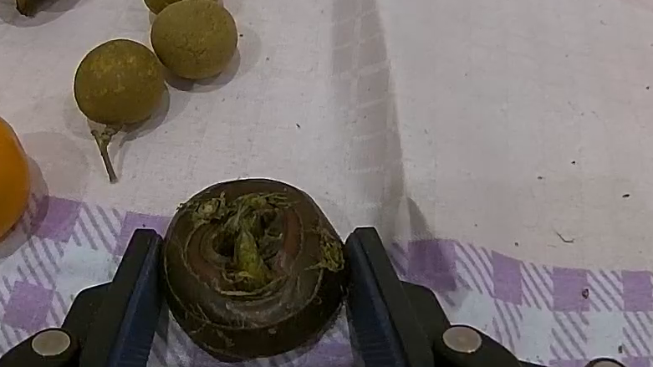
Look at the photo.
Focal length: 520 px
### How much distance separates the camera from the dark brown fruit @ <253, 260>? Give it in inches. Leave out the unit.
4.1

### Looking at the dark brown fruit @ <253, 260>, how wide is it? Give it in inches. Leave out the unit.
1.5

